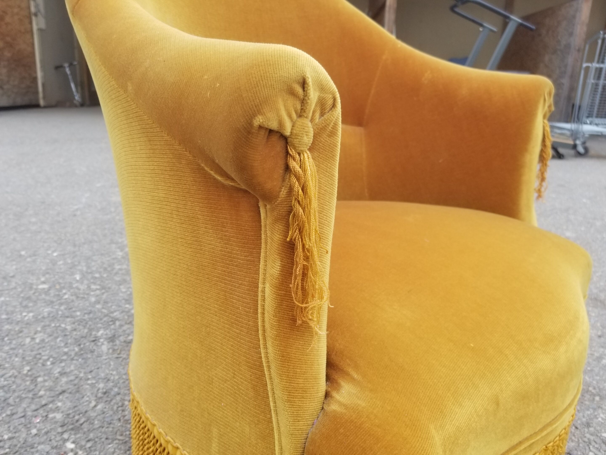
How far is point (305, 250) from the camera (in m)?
0.319
